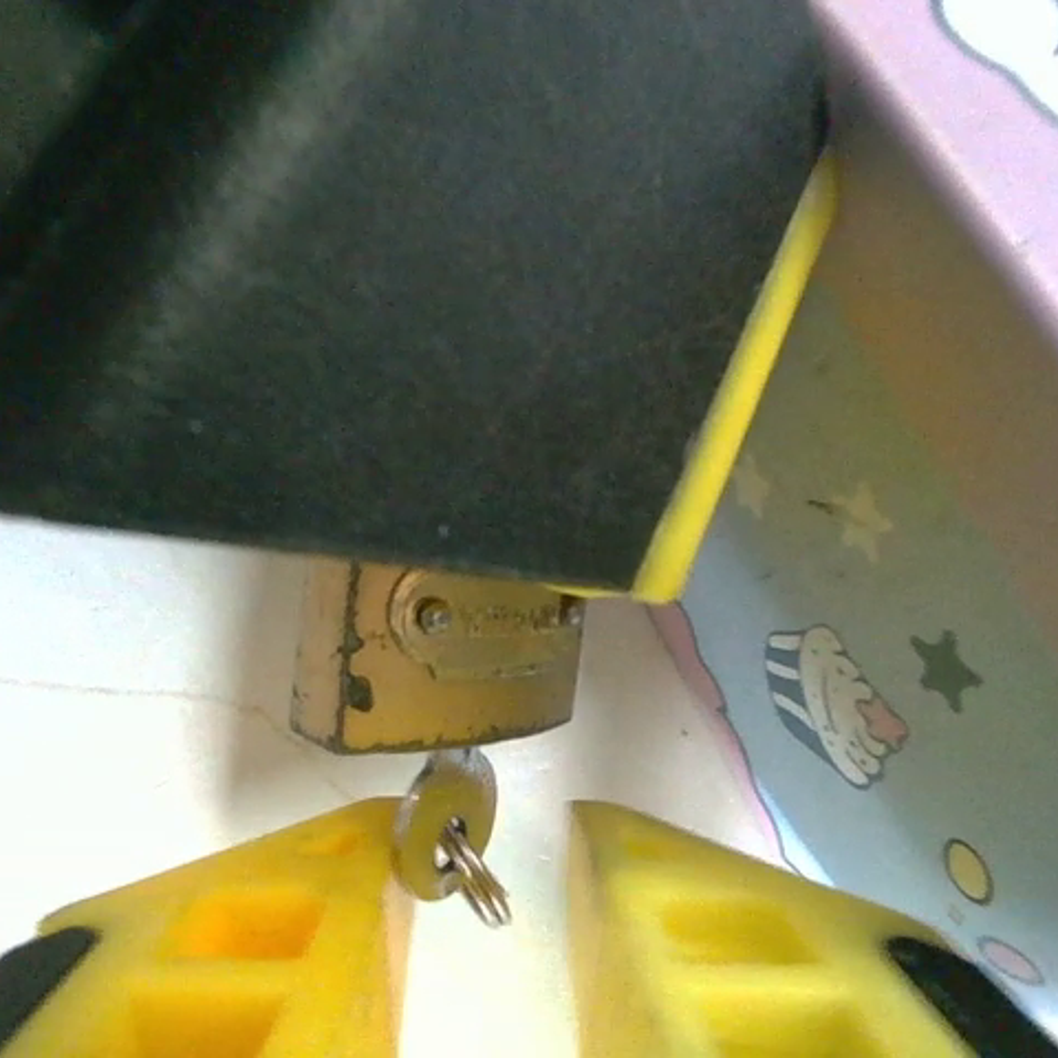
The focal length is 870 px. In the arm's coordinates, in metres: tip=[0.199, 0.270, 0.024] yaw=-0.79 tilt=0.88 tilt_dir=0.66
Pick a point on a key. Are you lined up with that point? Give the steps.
Key: pixel (441, 799)
Going straight down, the gripper lands at: (490, 839)
Gap right in the image: about -0.006 m
Gap up in the image: about 0.004 m
Image right, in the arm's axes = (cos(yaw), sin(yaw)) = (cos(-0.79), sin(-0.79)) = (0.704, -0.710)
Image up, in the arm's axes = (-sin(yaw), cos(yaw)) = (0.710, 0.704)
Move = gap right * image right + gap up * image up = -0.006 * (0.704, -0.710) + 0.004 * (0.710, 0.704) = (-0.001, 0.007) m
Goal = tip + move = (0.199, 0.270) + (-0.001, 0.007) = (0.198, 0.277) m
Length of the move = sqrt((-0.001)^2 + 0.007^2) = 0.007 m
Lined up (within 0.02 m)? 0.007 < 0.02, so yes
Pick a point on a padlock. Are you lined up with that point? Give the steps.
Padlock: pixel (439, 657)
Going straight down, the gripper lands at: (490, 839)
Gap right in the image: about -0.009 m
Gap up in the image: about 0.013 m
Image right, in the arm's axes = (cos(yaw), sin(yaw)) = (cos(-0.79), sin(-0.79)) = (0.704, -0.710)
Image up, in the arm's axes = (-sin(yaw), cos(yaw)) = (0.710, 0.704)
Move = gap right * image right + gap up * image up = -0.009 * (0.704, -0.710) + 0.013 * (0.710, 0.704) = (0.003, 0.016) m
Goal = tip + move = (0.199, 0.270) + (0.003, 0.016) = (0.202, 0.286) m
Length of the move = sqrt(0.003^2 + 0.016^2) = 0.016 m
Lined up (within 0.02 m)? 0.016 < 0.02, so yes
